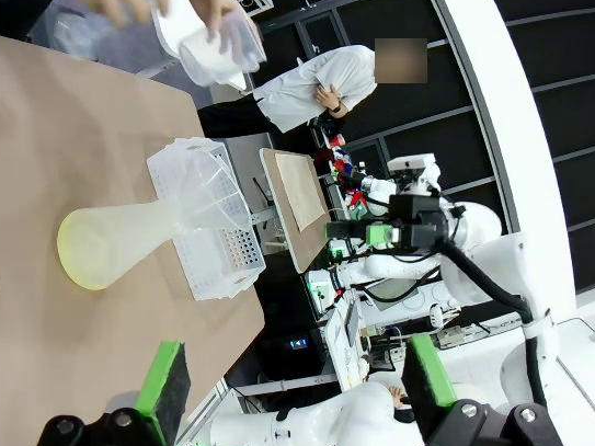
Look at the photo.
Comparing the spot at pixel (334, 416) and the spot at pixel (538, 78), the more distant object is the spot at pixel (538, 78).
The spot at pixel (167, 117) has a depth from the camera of 0.77 m.
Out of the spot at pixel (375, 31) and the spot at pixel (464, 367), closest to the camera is the spot at pixel (464, 367).
